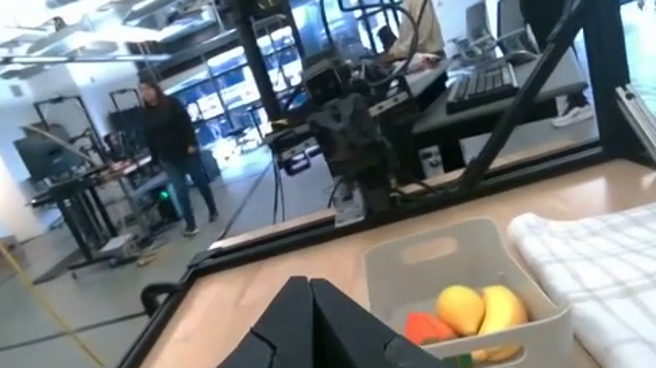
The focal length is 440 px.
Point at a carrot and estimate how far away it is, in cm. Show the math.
Location: (427, 328)
Edges: (402, 328), (450, 328)
Apparent size = 450 - 402 = 48 px
Real size: about 4.2 cm
Depth = focal length * real size / apparent size = 440 * 4.2 / 48 = 38.5 cm
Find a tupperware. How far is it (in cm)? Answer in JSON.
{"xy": [540, 332], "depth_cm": 28.3}
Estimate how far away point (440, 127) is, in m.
1.009
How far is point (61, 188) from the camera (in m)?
4.251
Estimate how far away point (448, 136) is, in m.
1.013
